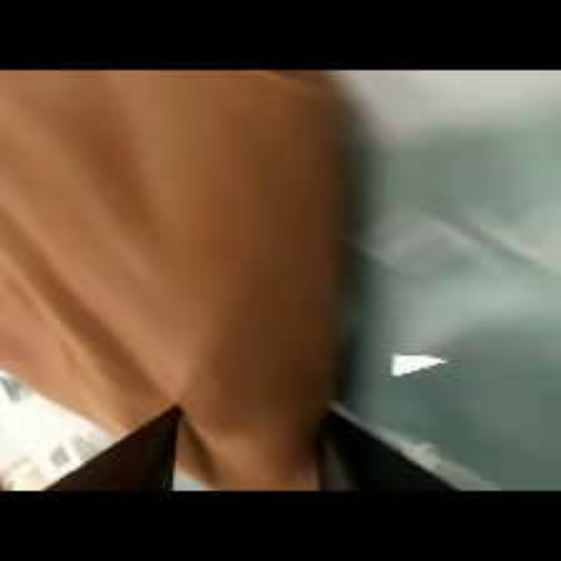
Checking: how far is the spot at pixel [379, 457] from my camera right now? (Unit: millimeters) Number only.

151

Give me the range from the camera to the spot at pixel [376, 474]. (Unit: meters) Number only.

0.143

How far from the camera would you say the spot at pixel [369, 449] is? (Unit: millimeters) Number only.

156

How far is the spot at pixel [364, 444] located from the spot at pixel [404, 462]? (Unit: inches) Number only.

0.6

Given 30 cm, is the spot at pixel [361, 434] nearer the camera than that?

Yes.

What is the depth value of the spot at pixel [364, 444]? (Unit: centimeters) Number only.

16.0

